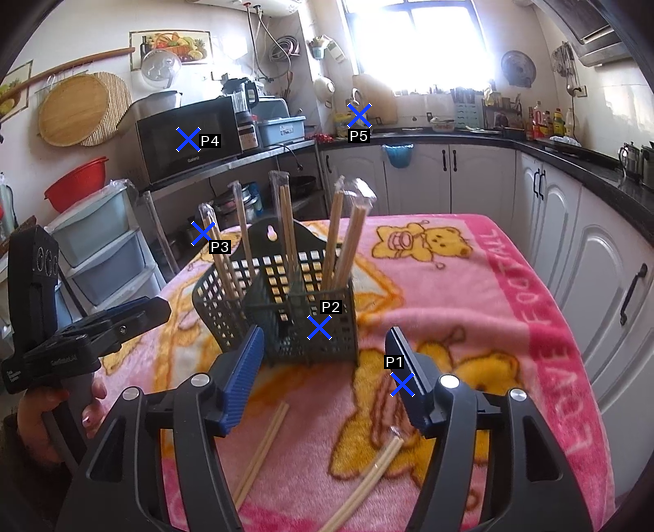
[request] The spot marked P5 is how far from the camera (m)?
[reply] 1.581
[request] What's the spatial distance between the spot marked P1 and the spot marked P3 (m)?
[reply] 1.238
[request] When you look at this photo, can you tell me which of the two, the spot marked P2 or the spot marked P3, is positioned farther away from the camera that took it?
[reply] spot marked P3
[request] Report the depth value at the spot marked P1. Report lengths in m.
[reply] 0.087
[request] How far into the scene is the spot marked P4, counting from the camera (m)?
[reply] 0.737
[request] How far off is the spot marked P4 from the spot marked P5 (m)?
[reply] 1.307
